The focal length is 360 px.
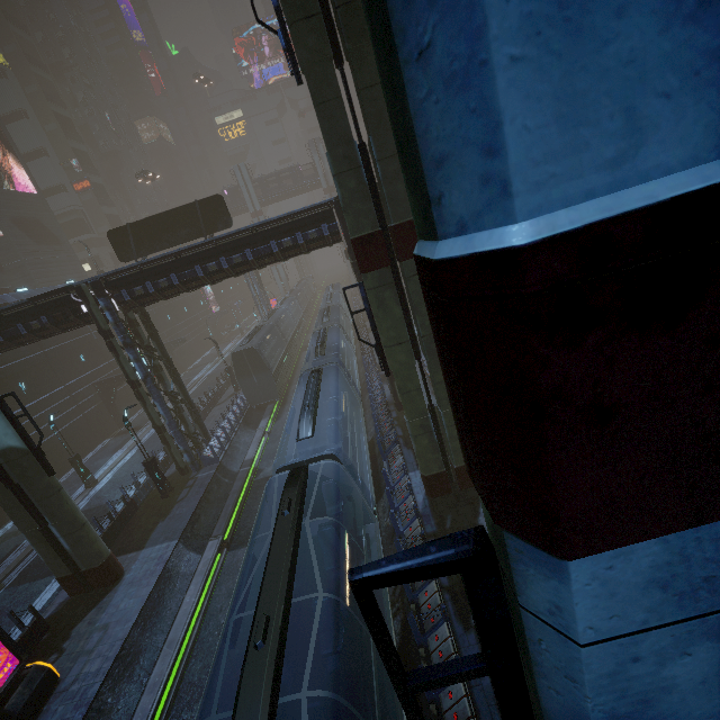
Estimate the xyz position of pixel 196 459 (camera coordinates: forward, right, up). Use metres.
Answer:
(21.92, -9.97, -6.06)

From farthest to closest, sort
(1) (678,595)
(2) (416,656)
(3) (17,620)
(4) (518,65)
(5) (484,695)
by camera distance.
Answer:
(3) (17,620) → (2) (416,656) → (5) (484,695) → (1) (678,595) → (4) (518,65)

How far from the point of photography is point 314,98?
9750 mm

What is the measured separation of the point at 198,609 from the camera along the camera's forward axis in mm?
13781

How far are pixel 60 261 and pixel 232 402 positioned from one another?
39.5m

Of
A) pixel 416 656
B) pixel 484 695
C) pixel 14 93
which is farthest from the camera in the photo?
pixel 14 93

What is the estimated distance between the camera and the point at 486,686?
8.34 m

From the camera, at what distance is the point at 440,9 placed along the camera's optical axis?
2.75 ft

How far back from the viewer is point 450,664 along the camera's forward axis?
2.04 m

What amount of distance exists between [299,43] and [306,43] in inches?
6.8

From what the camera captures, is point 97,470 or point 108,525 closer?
point 108,525

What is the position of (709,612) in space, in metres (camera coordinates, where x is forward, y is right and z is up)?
(1.42, 1.38, -1.00)

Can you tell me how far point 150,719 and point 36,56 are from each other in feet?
327

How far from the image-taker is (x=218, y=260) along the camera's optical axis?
1812 centimetres

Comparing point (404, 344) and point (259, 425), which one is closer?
point (404, 344)

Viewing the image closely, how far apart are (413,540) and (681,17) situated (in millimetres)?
13202

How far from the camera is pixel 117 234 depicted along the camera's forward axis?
22594 millimetres

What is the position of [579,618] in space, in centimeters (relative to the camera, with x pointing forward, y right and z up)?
(139, 85, -100)

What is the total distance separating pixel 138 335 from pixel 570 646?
2486cm

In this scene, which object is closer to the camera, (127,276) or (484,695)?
(484,695)

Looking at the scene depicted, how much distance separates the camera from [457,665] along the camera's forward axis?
202 centimetres

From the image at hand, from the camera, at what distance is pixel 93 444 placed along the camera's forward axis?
31625mm

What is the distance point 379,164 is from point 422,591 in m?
12.3
